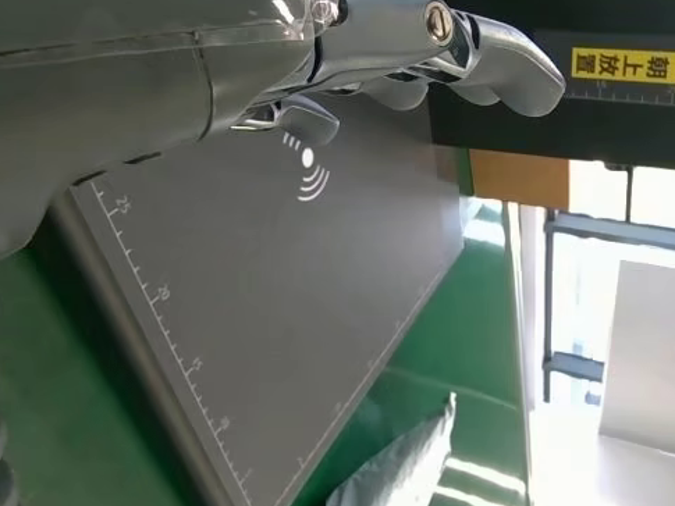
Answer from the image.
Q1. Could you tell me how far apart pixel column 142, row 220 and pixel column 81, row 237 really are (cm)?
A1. 2.5 cm

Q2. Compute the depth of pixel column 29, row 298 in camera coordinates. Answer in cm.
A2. 25.7 cm

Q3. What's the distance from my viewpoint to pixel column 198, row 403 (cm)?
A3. 30.7 cm

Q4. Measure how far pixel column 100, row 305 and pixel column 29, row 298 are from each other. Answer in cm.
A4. 2.7 cm

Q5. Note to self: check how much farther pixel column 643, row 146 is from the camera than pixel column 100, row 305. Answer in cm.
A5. 11.9 cm

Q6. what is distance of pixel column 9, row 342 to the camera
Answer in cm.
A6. 25.5 cm

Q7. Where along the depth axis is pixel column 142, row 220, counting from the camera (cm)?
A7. 25.7 cm

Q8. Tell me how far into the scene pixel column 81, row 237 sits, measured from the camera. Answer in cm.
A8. 24.1 cm

